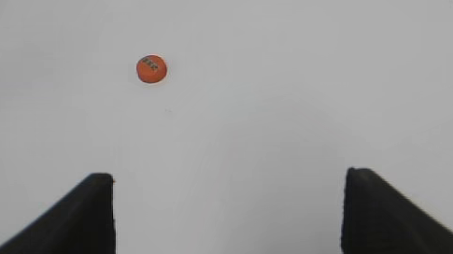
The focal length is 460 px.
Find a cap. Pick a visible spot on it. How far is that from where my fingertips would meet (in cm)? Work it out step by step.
Where the fingertips would meet: at (230, 205), depth ~ 12.1 cm
Cap: at (151, 70), depth ~ 46.2 cm
Forward = object depth - fingertip depth = 46.2 - 12.1 = 34.1 cm
Right of the fingertips ~ -8.3 cm
Down from the fingertips ~ -6.5 cm
Total distance = sqrt(forward**2 + right**2 + down**2) = sqrt(34.1**2 + (-8.3)**2 + (-6.5)**2) = 35.7 cm
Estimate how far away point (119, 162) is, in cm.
41.3
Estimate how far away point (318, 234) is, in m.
0.363
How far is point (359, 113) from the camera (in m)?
0.430
